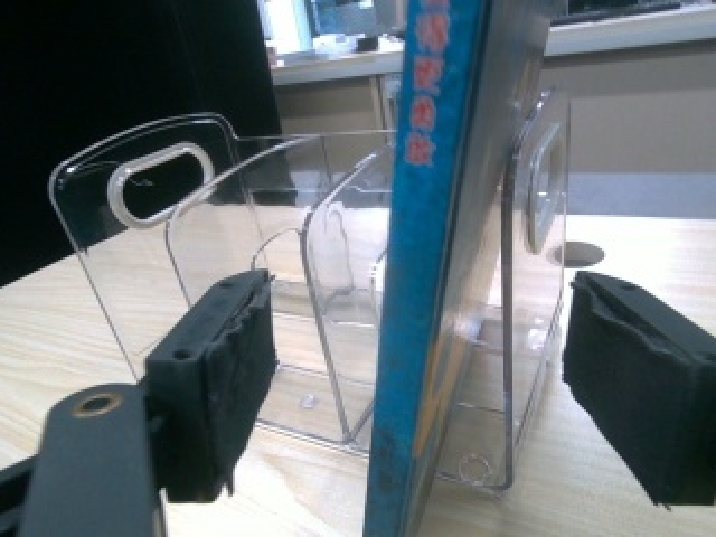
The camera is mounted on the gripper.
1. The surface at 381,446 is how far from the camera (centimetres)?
8.6
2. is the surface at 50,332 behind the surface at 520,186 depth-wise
Yes
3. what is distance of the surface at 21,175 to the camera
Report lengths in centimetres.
107.4
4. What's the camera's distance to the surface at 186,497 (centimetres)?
7.3
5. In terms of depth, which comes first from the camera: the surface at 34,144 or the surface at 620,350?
surface at 620,350
